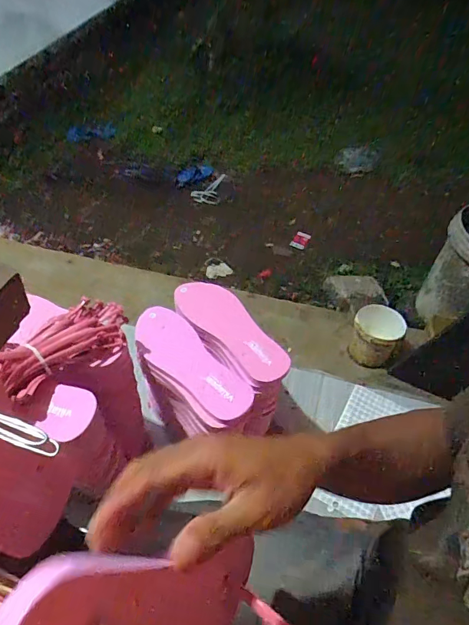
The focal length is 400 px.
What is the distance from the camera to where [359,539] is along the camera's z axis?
425 mm

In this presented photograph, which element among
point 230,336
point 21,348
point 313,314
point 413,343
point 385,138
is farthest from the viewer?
point 313,314

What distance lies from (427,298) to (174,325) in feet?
3.07

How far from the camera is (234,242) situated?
1.49 m

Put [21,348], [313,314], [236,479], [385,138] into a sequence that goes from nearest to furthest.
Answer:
[236,479]
[21,348]
[385,138]
[313,314]

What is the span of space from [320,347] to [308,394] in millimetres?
396

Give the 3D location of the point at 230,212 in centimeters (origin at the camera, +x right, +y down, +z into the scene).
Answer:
(-1.4, -32.0, 131.8)

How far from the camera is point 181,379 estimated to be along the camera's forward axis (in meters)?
0.60

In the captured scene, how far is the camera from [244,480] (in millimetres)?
223

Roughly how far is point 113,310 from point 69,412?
0.15 m

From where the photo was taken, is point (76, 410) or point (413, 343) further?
point (413, 343)

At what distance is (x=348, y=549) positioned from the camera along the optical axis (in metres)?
0.42

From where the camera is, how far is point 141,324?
67.0 cm

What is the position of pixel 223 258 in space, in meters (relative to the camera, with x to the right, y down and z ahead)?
(-0.044, -0.206, 1.559)

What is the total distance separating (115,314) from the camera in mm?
577

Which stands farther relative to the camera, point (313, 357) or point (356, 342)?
point (313, 357)

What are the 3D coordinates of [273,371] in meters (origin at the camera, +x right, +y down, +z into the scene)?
(0.060, 0.091, 0.615)

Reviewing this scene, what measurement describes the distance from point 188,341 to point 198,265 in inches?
39.78

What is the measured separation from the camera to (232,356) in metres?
0.64

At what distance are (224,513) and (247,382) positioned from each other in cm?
40.1

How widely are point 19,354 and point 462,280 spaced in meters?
1.18

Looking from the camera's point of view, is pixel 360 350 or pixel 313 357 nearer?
pixel 360 350

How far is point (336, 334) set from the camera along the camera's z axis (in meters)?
1.22
